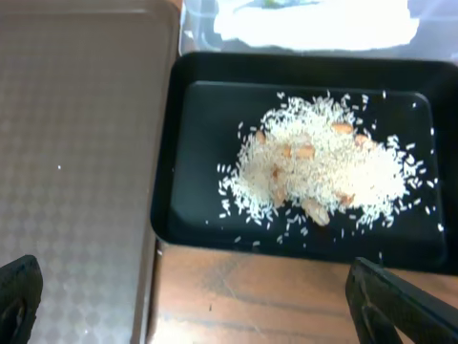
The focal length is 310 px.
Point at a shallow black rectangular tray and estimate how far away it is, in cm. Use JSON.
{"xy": [225, 85], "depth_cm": 33.3}
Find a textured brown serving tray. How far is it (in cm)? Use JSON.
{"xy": [22, 166], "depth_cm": 32.8}
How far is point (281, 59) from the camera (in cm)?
29.6
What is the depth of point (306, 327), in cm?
26.6
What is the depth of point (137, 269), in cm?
28.8
